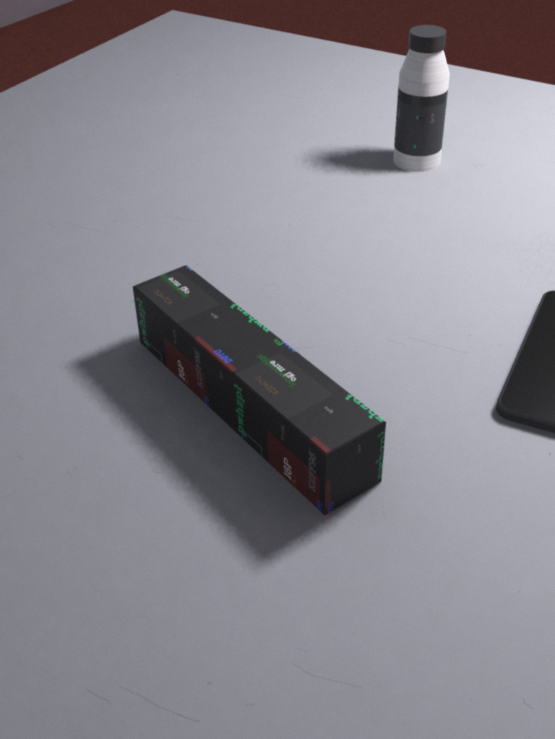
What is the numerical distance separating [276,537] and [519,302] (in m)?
0.278

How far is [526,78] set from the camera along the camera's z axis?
338.7 centimetres

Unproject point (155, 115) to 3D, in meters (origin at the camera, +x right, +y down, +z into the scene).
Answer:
(-0.122, -0.253, 0.920)

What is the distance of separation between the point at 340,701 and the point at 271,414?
158 millimetres

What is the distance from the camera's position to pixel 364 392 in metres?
0.586

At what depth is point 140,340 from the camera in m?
0.627

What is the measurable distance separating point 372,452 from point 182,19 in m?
0.815

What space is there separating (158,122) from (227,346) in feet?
1.431

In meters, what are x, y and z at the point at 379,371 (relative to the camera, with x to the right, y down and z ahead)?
(0.067, 0.001, 0.603)

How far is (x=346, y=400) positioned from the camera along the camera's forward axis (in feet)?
1.667

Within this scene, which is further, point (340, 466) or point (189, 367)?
point (189, 367)

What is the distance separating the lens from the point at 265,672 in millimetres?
432

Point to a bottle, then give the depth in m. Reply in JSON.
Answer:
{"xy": [421, 101], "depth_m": 0.778}

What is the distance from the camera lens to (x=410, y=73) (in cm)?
77.0

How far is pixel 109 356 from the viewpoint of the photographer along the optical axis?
619 mm

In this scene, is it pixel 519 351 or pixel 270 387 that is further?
pixel 519 351

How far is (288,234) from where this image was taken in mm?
739

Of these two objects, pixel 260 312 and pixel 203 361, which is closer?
pixel 203 361
